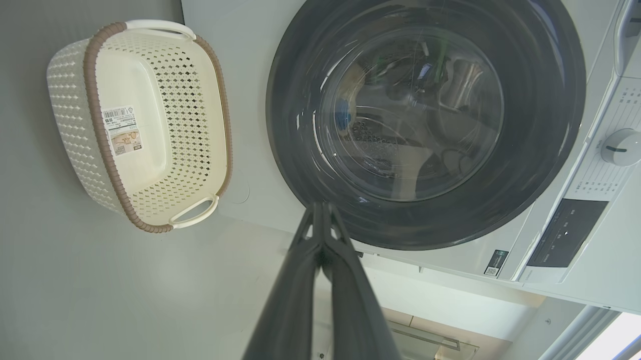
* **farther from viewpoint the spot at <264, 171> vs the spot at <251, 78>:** spot at <264, 171>
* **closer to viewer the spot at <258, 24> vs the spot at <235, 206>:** spot at <258, 24>
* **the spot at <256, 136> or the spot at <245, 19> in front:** spot at <245, 19>
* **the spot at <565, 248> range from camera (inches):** 15
